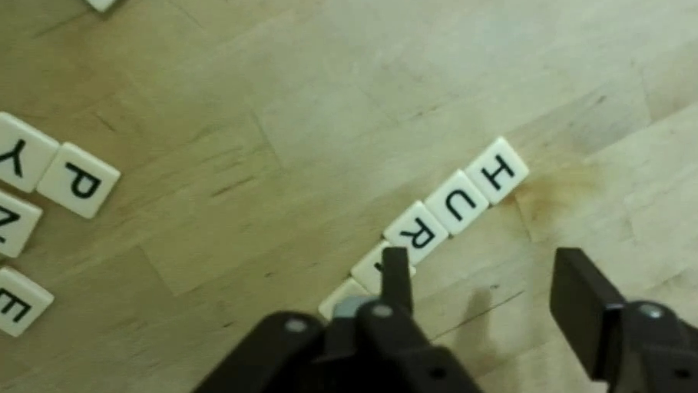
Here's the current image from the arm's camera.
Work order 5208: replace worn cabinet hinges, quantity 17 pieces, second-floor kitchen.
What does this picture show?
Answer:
It shows white letter tiles on a wooden surface, with the dark fingers of a gripper at the bottom edge.
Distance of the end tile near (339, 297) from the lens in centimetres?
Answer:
21.1 cm.
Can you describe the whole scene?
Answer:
A camera looks down on a light wooden surface with white letter tiles on it. Some tiles form a diagonal row near the middle, and others sit at the left edge. Black gripper parts come in from the bottom and the lower right.
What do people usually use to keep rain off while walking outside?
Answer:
An umbrella
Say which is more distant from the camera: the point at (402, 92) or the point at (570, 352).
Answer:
The point at (570, 352).
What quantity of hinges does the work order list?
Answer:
17 pieces
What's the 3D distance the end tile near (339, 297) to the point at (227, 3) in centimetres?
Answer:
10.8 cm.
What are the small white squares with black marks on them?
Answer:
They are letter tiles, like those from a word game.
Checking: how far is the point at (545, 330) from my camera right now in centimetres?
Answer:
23.4 cm.
